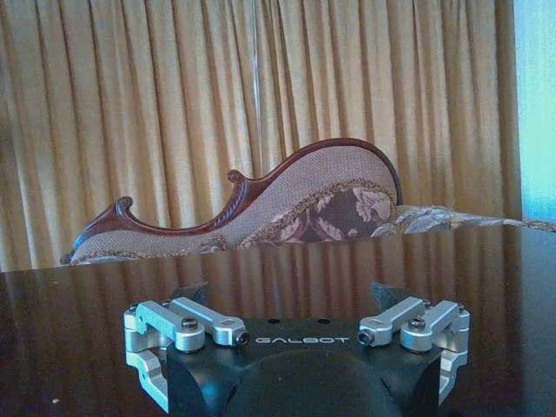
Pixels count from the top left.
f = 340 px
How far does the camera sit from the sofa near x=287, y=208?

147.4 cm or so.

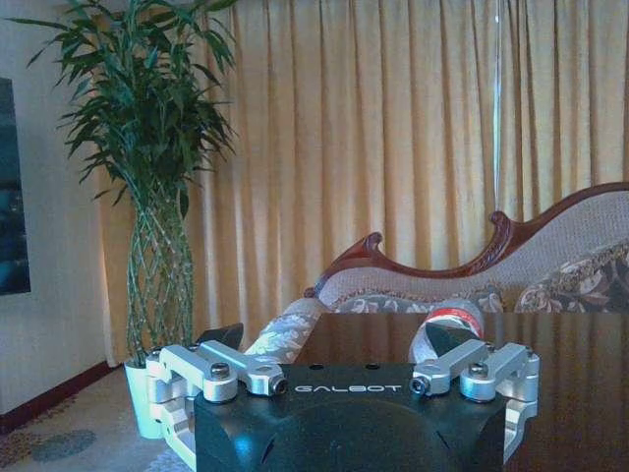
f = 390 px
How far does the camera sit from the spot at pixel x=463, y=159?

222.8 cm or so.

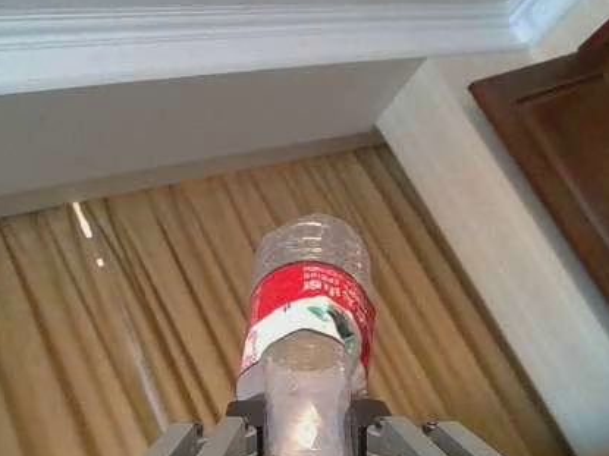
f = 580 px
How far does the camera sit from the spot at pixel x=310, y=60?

215.2 cm or so.

